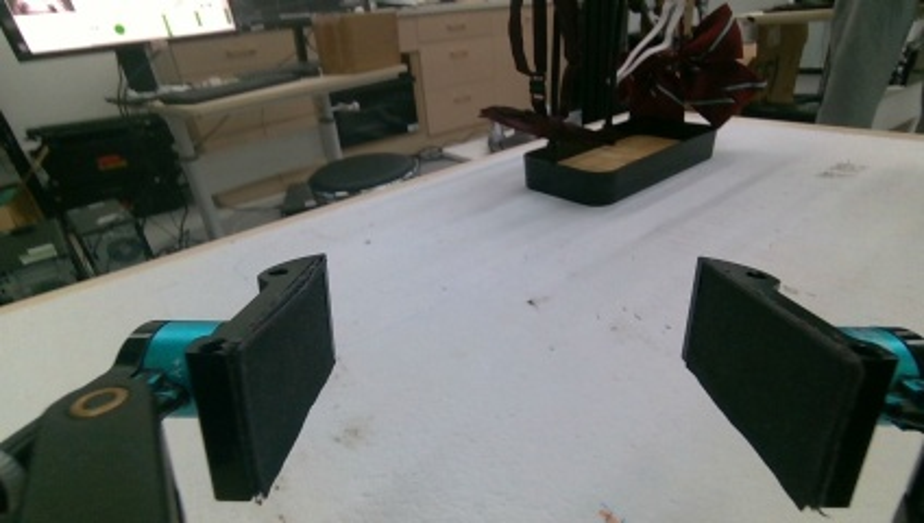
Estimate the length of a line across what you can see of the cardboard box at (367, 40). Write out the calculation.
True span ≈ 26.7 cm
Endpoints: (319, 46), (397, 37)
Apparent span = √((397 - 319)² + (46 - 37)²) = 79 px
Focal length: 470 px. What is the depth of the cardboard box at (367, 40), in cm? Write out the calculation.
Depth = focal length × true span / apparent span = 470 × 26.7 / 79 = 158.8 cm
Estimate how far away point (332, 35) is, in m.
1.53
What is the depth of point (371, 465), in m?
0.19
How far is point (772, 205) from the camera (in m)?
0.37
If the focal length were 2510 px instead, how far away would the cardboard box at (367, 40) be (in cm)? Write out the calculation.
Depth = focal length × true span / apparent span = 2510 × 26.7 / 79 = 848.3 cm
